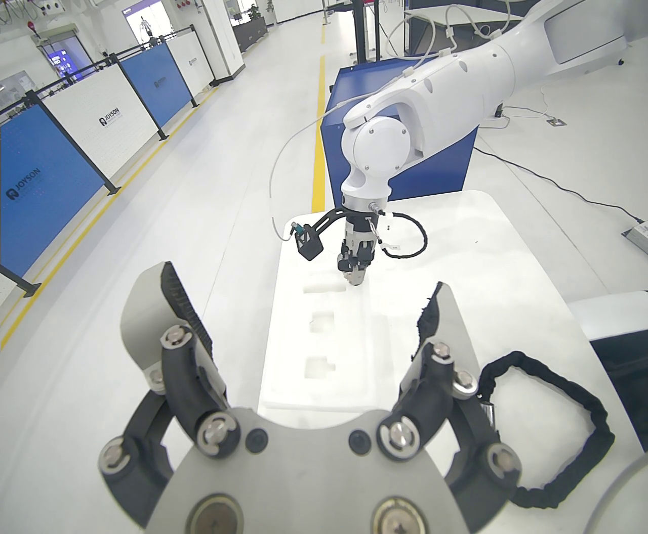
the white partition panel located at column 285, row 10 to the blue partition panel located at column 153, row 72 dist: 458.2 cm
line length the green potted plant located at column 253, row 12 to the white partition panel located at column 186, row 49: 258.8 cm
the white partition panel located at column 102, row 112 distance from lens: 274.9 cm
